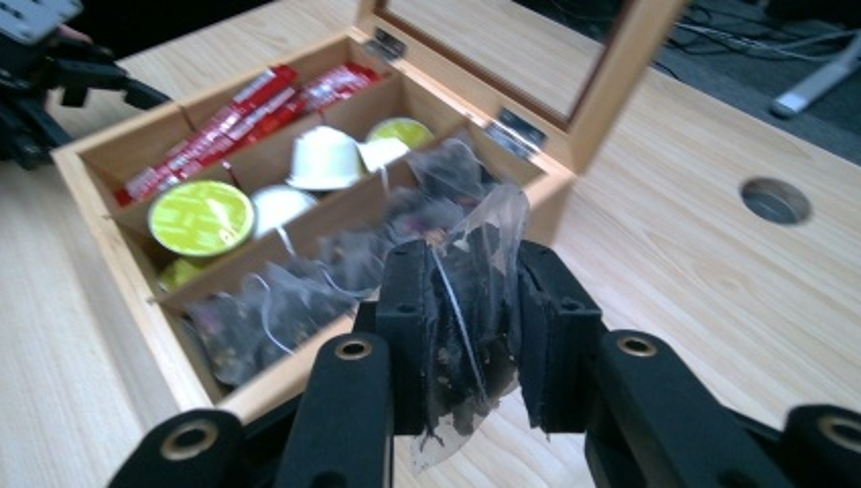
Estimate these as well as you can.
The breadth of the cup located at (327, 167) is about 4cm.
The camera depth at the cup located at (327, 167) is 27cm.
